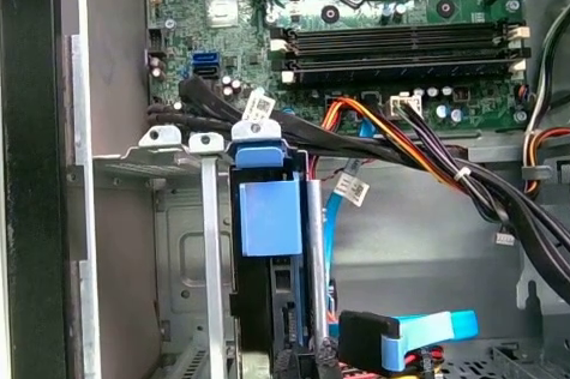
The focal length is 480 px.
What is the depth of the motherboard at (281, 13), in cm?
31.2
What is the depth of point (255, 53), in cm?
30.7
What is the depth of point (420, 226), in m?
0.321
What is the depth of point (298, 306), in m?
0.172
